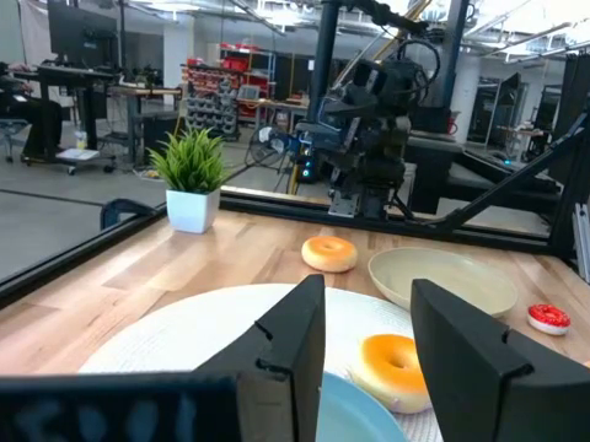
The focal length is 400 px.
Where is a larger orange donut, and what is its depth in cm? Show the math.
Location: (330, 255)
Edge pixels: (301, 254), (357, 254)
Size in the image = 357 - 301 = 56 px
Physical size ≈ 6.9 cm
Depth = focal length · physical size / size in the image = 400 · 6.9 / 56 = 49.3 cm
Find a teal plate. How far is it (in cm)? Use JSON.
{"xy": [354, 419], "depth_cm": 27.5}
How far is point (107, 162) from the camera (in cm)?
366.9
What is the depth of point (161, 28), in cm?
382.1
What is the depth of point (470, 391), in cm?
6.8
